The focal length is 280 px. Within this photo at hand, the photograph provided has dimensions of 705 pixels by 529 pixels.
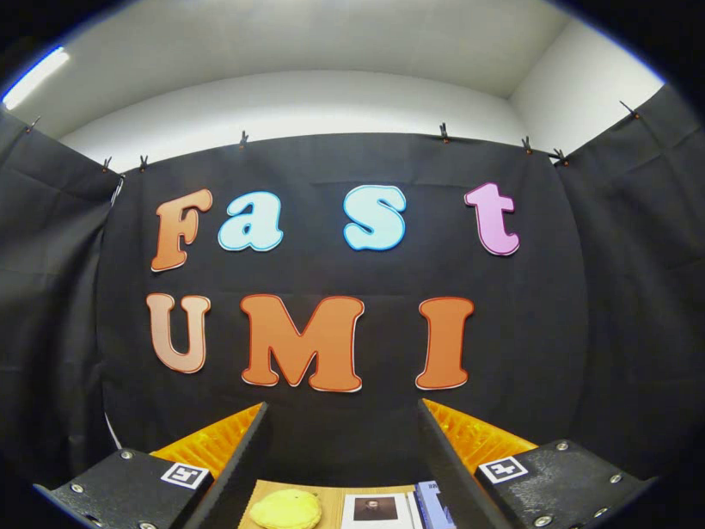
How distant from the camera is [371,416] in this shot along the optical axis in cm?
69.4

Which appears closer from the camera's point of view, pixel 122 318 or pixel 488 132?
pixel 122 318

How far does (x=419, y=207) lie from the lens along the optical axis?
0.86 metres

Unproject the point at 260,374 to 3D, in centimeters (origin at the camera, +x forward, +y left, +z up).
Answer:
(74.4, 27.1, -37.0)

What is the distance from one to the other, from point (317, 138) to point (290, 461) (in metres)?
1.28

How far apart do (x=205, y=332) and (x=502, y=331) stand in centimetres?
92.7

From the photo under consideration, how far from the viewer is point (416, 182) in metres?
0.89

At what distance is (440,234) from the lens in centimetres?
83.1

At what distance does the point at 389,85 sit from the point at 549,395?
1906 millimetres

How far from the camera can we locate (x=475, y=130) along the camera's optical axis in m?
1.27

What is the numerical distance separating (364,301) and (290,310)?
0.22 metres

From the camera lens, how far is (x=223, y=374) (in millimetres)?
758

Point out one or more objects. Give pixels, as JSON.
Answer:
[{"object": "blue booklet", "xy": [435, 509]}]

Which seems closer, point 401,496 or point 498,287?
point 401,496

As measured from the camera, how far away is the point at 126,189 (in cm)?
98.0

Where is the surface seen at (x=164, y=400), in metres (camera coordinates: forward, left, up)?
(0.742, 0.684, -0.549)

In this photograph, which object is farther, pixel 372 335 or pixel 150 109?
pixel 150 109

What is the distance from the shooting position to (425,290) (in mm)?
789
